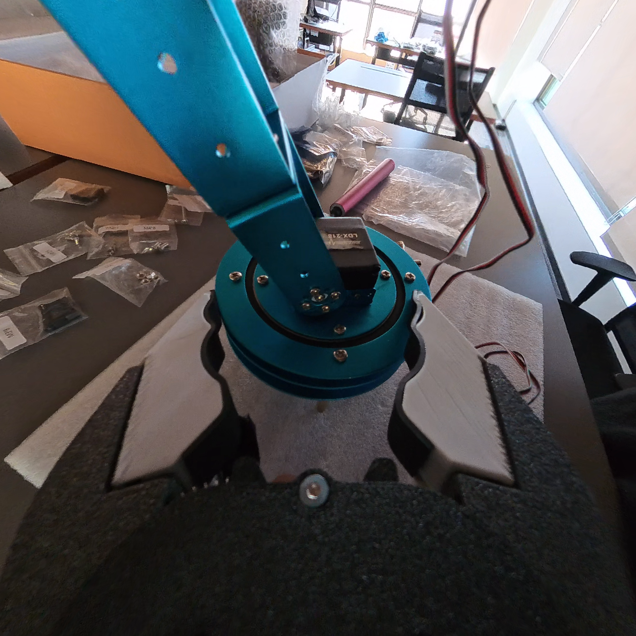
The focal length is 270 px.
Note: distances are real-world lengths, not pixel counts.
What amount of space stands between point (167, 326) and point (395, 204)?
0.302 meters

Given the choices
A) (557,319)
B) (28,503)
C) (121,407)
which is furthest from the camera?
(557,319)

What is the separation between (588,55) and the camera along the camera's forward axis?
265.9cm

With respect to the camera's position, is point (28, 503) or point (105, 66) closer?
point (105, 66)

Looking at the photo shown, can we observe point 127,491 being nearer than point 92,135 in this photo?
Yes

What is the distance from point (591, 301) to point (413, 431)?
87.48 inches

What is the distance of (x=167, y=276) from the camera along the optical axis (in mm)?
233

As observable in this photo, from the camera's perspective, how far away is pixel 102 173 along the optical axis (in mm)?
312

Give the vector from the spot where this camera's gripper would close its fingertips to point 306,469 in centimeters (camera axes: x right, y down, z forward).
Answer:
(-0.7, 10.3, 0.4)

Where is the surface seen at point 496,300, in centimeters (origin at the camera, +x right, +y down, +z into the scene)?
(17.7, -1.8, 26.5)

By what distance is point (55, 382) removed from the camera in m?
0.171

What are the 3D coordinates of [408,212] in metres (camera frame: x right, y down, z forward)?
(0.115, -0.135, 0.340)

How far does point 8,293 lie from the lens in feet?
0.668

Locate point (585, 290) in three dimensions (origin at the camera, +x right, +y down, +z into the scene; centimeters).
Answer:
(116.4, -12.0, 116.1)

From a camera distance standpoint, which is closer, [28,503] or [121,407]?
[121,407]

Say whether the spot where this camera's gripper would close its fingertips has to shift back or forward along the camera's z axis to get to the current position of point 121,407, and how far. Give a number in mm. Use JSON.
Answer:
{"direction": "back", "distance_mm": 81}

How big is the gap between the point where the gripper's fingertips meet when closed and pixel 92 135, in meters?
0.335

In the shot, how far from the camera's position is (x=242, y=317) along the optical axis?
0.423 feet

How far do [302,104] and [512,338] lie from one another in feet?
1.377

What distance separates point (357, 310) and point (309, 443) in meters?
0.090

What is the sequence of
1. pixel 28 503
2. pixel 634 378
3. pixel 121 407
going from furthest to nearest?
pixel 634 378
pixel 28 503
pixel 121 407

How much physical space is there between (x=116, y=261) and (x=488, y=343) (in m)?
0.332

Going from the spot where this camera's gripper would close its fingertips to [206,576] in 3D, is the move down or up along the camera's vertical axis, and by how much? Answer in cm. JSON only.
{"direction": "down", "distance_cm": 5.4}

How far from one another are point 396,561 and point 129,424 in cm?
6.6

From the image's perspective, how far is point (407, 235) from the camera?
0.316m

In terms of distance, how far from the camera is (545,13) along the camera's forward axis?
12.711 feet

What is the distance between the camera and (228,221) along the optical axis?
8.0 cm
